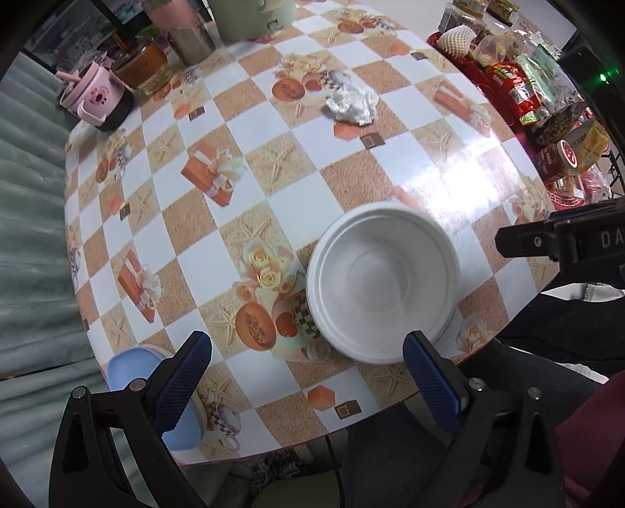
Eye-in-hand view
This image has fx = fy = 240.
**Question:** Estimate, in the real 3D scene, the distance from the crumpled tissue at x=351, y=104 to the checkered tablecloth at x=273, y=164.
**Answer:** About 4.6 inches

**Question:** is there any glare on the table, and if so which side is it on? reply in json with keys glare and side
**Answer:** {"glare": true, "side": "right"}

**Question:** Guess how far pixel x=511, y=279 is from the lens.
**Answer:** About 8.5 inches

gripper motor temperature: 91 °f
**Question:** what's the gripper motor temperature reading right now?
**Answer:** 91 °f

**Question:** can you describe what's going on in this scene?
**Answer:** a gripper with two dark fingers is held over a table with a shiny checkered cover printed with flowers, starfish and fruit. an empty white bowl and a crumpled white tissue sit on it, with some containers at the far edge. there's a pile of colorful packets and jars off to the right and a pale green curtain on the left.

**Question:** is the crumpled tissue at x=351, y=104 closer than 5 inches to the camera
**Answer:** No

**Question:** I need to know: is the checkered tablecloth at x=273, y=164 nearer the camera than pixel x=327, y=294 is?
**Answer:** No

